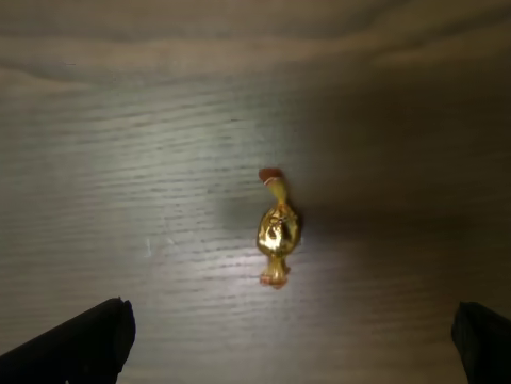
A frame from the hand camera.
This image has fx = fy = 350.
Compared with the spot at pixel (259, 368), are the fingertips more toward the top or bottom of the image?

Top.

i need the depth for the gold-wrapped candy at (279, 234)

17.1 centimetres.

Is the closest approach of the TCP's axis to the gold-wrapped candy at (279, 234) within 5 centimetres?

Yes.

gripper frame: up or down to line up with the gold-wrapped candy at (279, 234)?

Down.

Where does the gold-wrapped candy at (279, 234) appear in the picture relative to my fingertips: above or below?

Above.

